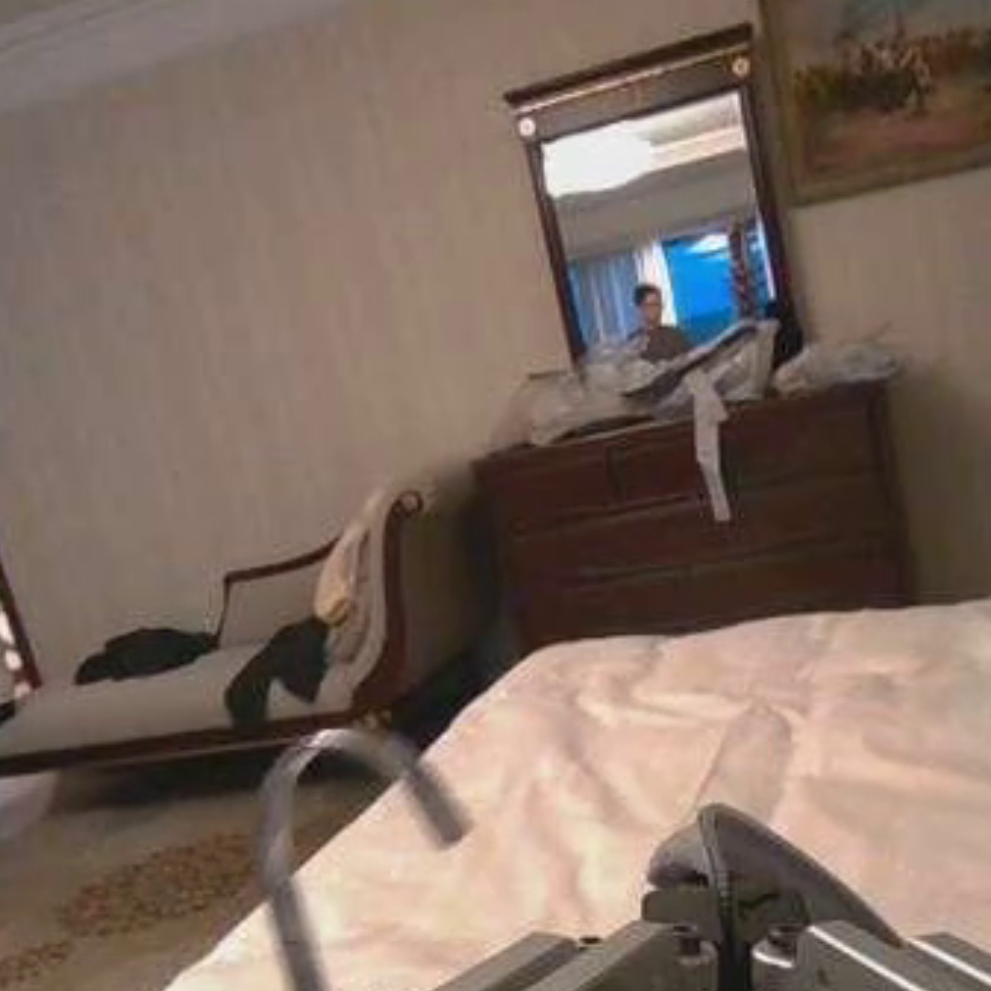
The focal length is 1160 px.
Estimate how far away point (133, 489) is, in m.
4.16
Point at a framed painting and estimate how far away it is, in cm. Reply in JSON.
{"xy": [918, 48], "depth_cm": 322.5}
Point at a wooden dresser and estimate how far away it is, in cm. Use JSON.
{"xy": [610, 545], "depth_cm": 329.3}
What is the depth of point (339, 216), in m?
3.73
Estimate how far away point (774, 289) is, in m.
3.46
